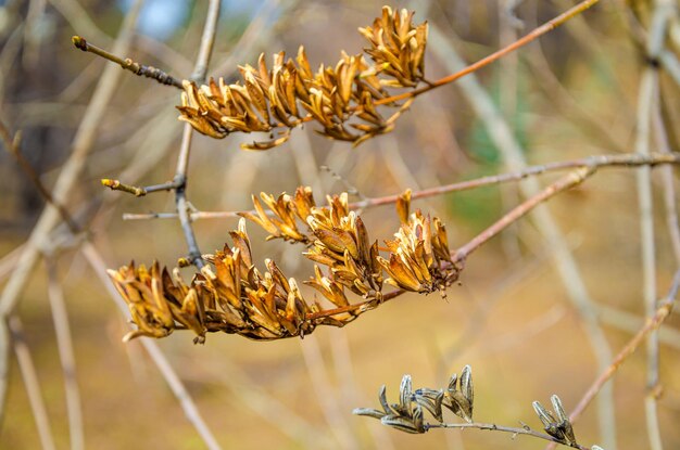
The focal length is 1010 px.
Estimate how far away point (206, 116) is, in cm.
29.5
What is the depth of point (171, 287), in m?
0.255
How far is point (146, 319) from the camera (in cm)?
25.3
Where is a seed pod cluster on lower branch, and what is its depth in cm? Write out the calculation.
Position in the image: (281, 295)
Opposite edges: (128, 305), (444, 243)
Size in pixels = √((444 − 128)² + (305 − 243)²) = 322 px
True size ≈ 8.4 cm
Distance from the camera = focal length × true size / size in pixels = 1010 × 8.4 / 322 = 26.3 cm
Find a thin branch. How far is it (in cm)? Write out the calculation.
Position in the image: (482, 235)
Opposite edges: (306, 318), (595, 168)
Size in pixels = √((595 − 306)² + (318 − 168)²) = 326 px
True size ≈ 10.3 cm
Distance from the camera = focal length × true size / size in pixels = 1010 × 10.3 / 326 = 31.9 cm
